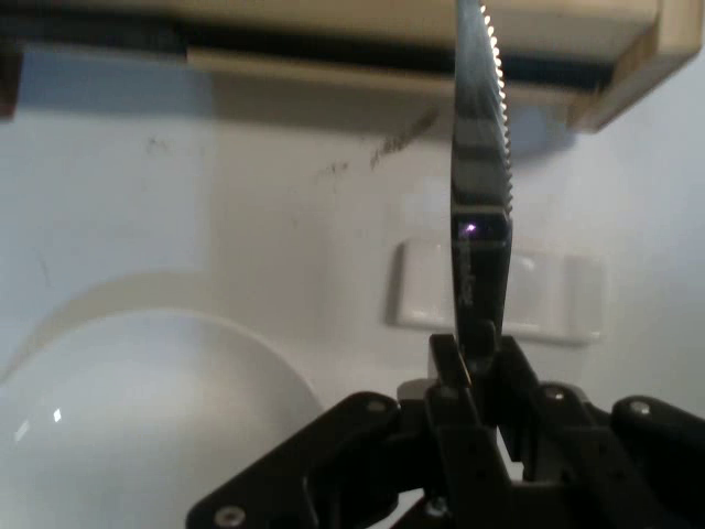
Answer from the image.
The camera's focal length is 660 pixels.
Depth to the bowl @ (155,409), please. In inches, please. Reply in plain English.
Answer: The range from the camera to the bowl @ (155,409) is 13 in.
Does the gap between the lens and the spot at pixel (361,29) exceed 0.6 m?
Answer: no
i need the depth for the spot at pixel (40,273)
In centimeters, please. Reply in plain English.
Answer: Looking through the camera, the spot at pixel (40,273) is about 33 cm away.
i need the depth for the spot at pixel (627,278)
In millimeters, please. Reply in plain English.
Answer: In this image, the depth of the spot at pixel (627,278) is roughly 341 mm.
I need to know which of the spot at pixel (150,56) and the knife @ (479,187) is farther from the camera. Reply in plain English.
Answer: Given the spot at pixel (150,56) and the knife @ (479,187), the farther one from the lens is the spot at pixel (150,56).
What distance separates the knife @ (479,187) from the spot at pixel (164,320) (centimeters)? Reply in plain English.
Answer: A string stretched from the knife @ (479,187) to the spot at pixel (164,320) would measure 20 cm.
